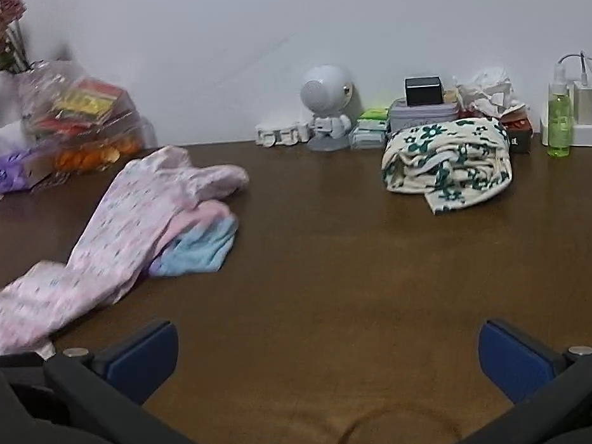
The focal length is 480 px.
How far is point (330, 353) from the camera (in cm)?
34.6
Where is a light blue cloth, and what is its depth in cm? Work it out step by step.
Location: (201, 249)
Opposite edges: (151, 262), (233, 240)
Apparent size = sqrt((233 - 151)^2 + (262 - 240)^2) = 85 px
Real size: about 9.3 cm
Distance from the camera = focal length * real size / apparent size = 480 * 9.3 / 85 = 52.5 cm
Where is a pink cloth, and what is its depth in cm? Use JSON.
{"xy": [158, 195], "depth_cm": 53.2}
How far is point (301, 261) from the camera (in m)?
0.468
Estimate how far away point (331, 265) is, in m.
0.457
